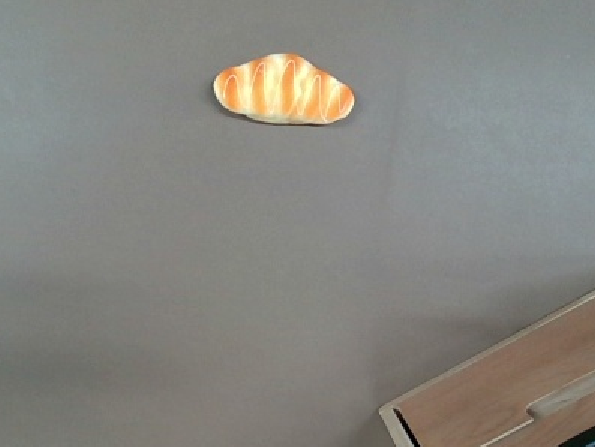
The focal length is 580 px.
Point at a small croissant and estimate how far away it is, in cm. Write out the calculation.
Location: (278, 87)
Endpoints: (215, 89), (349, 89)
Span in pixels = 349 - 215 = 134 px
Real span ~ 13.1 cm
Distance = focal length * real span / span in pixels = 580 * 13.1 / 134 = 56.7 cm
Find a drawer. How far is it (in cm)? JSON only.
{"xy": [477, 432], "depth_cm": 47.5}
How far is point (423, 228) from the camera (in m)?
0.59
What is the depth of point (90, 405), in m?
0.64
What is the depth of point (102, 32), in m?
0.57
